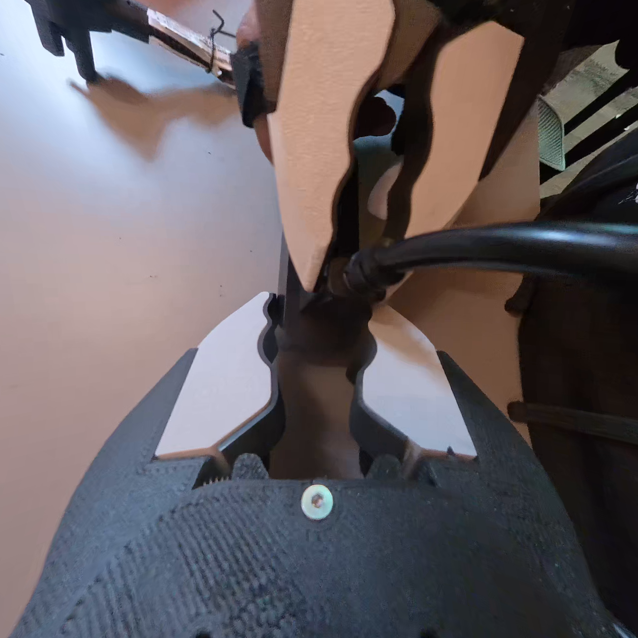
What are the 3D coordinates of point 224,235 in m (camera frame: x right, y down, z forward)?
(-0.054, -0.048, 0.154)

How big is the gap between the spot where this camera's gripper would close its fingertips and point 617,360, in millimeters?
165

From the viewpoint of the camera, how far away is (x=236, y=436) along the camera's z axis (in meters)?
0.065

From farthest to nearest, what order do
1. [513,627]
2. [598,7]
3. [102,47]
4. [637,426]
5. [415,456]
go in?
[598,7] > [102,47] > [637,426] > [415,456] > [513,627]

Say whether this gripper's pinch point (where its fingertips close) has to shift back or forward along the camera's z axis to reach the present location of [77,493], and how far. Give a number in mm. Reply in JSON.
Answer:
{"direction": "back", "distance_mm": 90}

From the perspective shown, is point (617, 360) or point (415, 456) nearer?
point (415, 456)

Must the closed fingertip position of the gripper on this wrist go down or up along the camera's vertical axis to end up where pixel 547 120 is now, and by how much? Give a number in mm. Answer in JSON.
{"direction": "up", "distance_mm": 239}

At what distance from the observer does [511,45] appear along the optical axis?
0.082m

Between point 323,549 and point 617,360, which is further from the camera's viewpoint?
point 617,360

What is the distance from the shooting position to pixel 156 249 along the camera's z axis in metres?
0.144

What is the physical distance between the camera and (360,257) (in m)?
0.082

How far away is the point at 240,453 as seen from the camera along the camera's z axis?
0.066m

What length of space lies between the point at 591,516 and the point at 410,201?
0.666 ft

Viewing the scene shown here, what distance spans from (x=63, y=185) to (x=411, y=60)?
17.2cm

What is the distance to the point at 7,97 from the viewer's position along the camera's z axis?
0.458 ft

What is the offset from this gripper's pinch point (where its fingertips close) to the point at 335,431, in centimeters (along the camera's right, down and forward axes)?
(0.9, 7.1, 0.4)

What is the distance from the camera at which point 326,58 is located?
2.88 inches

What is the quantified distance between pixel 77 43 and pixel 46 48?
0.019 meters

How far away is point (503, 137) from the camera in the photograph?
90mm

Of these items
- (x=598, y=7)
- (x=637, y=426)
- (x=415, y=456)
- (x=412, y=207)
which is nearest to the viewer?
(x=415, y=456)

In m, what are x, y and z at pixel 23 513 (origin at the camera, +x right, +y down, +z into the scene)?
(-0.122, 0.081, 0.111)

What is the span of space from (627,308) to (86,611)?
0.768ft

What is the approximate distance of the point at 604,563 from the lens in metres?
0.146

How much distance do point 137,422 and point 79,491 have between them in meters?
0.016

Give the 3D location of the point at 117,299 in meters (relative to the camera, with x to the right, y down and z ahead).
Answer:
(-0.101, -0.010, 0.135)

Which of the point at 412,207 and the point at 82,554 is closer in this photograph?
the point at 82,554

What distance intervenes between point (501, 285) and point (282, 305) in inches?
6.66
